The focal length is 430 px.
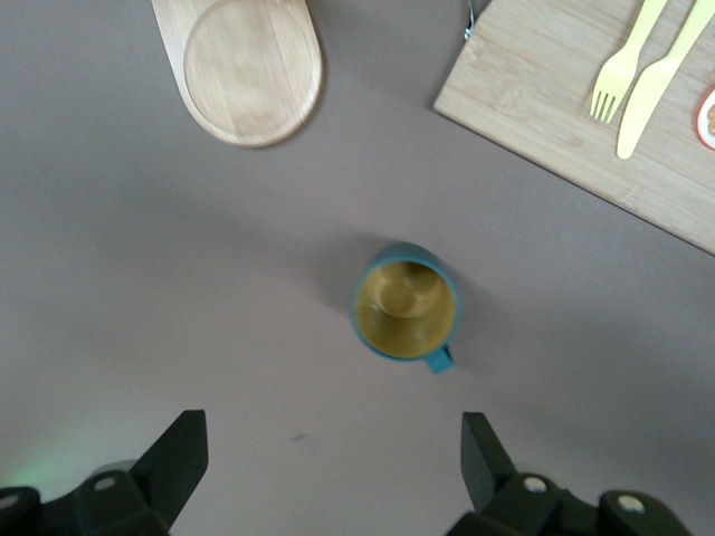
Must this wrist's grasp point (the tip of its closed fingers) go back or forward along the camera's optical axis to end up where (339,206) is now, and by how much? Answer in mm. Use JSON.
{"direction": "forward", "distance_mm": 251}

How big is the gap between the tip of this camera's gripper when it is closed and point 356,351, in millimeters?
278

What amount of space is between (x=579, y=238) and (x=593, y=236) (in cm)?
1.3

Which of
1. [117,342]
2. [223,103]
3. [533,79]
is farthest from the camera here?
[117,342]

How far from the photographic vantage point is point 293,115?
394mm

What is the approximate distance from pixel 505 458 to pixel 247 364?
14.92 inches

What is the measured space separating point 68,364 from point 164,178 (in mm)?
247

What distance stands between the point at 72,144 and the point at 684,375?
64.2 cm

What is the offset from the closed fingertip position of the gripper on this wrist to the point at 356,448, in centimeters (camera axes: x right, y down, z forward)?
(0.6, 12.6, 29.9)

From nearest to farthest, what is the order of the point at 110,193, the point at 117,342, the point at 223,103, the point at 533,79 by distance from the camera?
the point at 533,79
the point at 223,103
the point at 110,193
the point at 117,342

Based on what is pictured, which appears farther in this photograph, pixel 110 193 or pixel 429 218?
pixel 110 193

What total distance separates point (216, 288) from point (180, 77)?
0.204m

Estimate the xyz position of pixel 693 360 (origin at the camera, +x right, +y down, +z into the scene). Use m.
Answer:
(0.313, 0.082, 0.404)

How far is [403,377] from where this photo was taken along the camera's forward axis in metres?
0.441

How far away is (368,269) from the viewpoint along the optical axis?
42.4 centimetres

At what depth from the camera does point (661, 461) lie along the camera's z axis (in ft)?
1.398

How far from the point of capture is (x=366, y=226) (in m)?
0.416

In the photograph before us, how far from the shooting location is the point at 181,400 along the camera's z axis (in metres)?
0.477

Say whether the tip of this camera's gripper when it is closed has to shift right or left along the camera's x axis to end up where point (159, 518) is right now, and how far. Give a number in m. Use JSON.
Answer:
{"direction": "left", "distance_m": 0.030}

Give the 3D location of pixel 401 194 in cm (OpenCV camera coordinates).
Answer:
(3.8, -7.3, 40.6)

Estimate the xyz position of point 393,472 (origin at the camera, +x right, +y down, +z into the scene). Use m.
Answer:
(0.035, 0.215, 0.464)

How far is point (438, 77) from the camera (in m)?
0.383

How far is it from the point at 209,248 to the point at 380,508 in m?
0.336

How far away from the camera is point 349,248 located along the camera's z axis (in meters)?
0.422

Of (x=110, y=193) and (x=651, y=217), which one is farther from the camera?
(x=110, y=193)

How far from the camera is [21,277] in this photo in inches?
18.56

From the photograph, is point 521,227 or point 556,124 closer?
point 556,124
